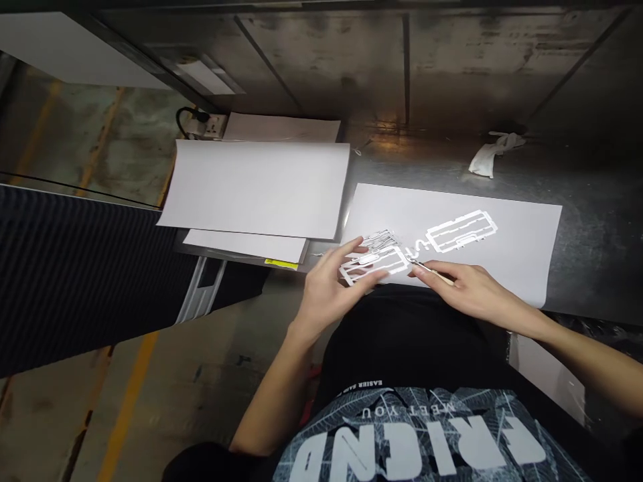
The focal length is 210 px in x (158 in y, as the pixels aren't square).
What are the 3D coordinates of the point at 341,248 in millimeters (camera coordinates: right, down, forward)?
(27, 13, 277)

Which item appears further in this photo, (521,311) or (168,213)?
(168,213)

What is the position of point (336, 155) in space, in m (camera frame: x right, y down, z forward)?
(0.039, -0.281, 0.533)

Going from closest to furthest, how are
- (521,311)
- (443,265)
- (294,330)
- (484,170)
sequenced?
(521,311) < (443,265) < (294,330) < (484,170)

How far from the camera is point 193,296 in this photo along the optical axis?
1.146 m

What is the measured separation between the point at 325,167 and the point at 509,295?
51.3cm

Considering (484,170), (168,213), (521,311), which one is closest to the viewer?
(521,311)

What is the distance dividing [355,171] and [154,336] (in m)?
2.258

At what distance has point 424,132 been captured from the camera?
48.5 cm

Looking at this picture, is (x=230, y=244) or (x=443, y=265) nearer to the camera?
(x=443, y=265)

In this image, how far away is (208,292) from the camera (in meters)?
1.192

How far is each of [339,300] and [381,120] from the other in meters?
0.566

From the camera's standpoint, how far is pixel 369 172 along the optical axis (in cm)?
53.0

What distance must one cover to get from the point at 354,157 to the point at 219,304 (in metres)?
1.179

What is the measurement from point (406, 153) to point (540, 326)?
0.530 metres

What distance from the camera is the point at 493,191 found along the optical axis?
42.0 centimetres

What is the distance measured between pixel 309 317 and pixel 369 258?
0.118 m

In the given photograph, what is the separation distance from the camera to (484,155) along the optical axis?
15.87 inches

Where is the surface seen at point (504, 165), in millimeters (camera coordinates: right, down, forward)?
(426, -241, 411)

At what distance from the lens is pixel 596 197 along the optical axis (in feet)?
1.096

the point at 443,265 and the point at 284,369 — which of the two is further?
the point at 284,369

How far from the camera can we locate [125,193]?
1.963m

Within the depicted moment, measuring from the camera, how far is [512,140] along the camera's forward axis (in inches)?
14.87
